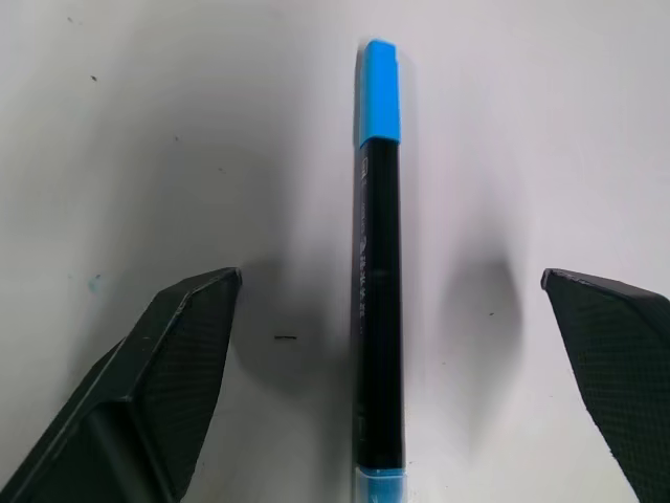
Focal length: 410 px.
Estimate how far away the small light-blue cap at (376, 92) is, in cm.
11.1
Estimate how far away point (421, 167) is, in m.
0.122
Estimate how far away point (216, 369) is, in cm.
8.3
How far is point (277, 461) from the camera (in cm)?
9.5
